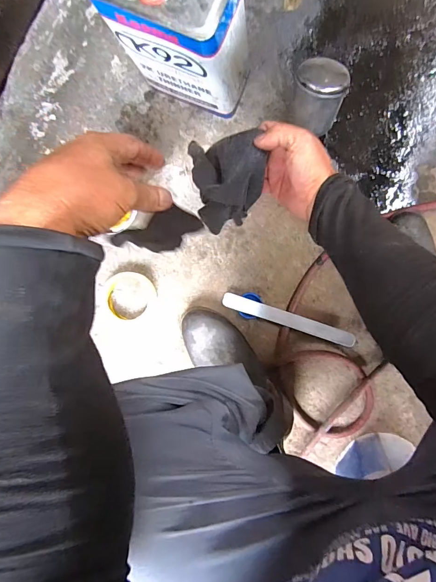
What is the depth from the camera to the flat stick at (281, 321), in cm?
67.1
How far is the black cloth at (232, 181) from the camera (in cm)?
43.3
